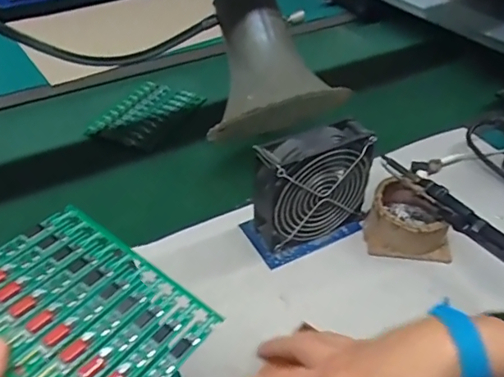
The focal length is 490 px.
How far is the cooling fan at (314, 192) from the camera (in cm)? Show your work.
Endpoints: (314, 128), (314, 240)
Actual size ≈ 11.8 cm
Size in pixels = 240 - 128 = 112 px
Depth = focal length · actual size / size in pixels = 490 · 11.8 / 112 = 51.6 cm
